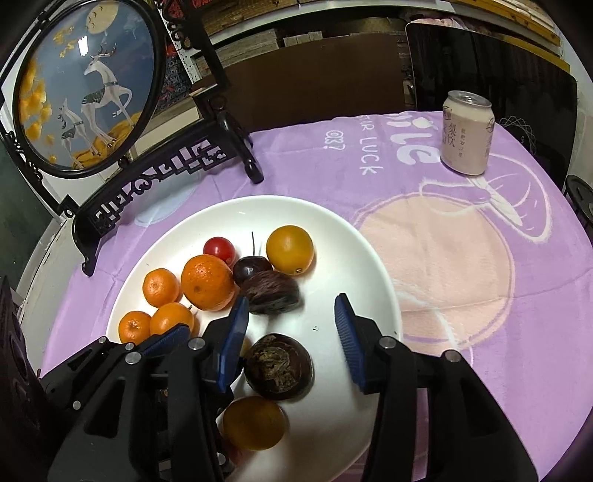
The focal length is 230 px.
Prompt: Tell me how far into the scene pixel (217, 72) sits, measured from the camera.
Response: about 23.0 centimetres

Prompt: Please tell me the depth of pixel (321, 296) as seen from the camera.
Response: about 16.3 centimetres

Prompt: Less than 37 centimetres between the lens and pixel (293, 260)? Reply YES or NO.
Response: YES

Prompt: Pixel (275, 68) and pixel (181, 122): how much farther off is the second one?
Response: about 17.5 centimetres

Prompt: Figure out the depth difference between pixel (276, 292) and the closer pixel (191, 344)
Response: about 6.8 centimetres

